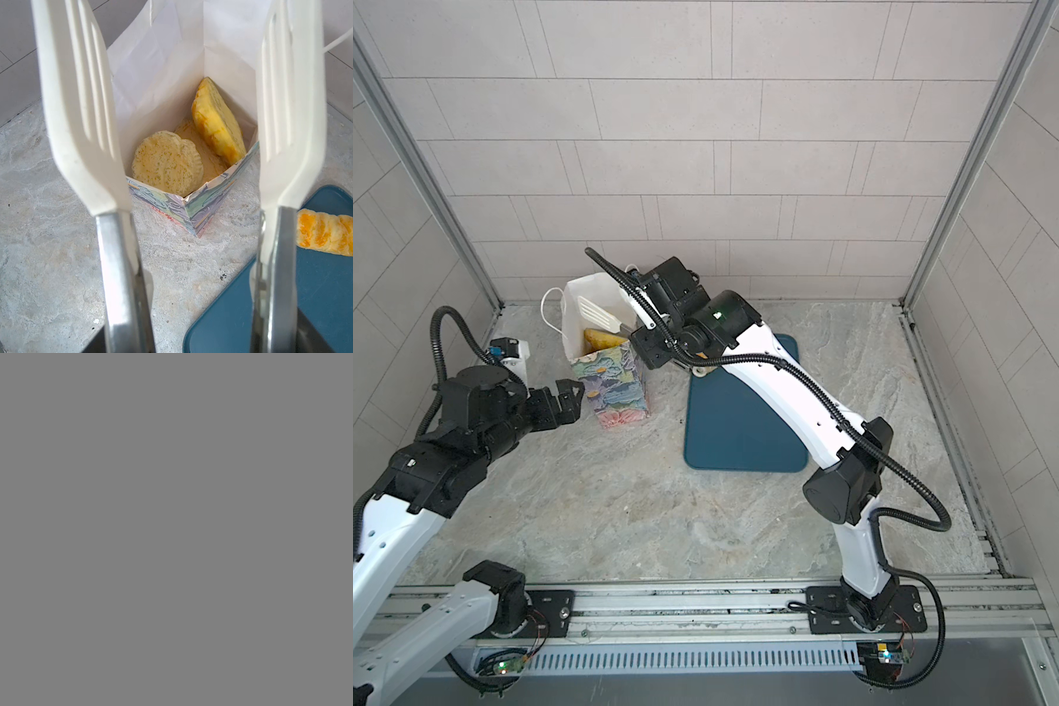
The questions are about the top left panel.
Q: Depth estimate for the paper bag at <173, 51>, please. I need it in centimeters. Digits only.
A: 27.6
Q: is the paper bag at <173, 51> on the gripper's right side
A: No.
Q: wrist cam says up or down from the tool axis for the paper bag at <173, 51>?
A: up
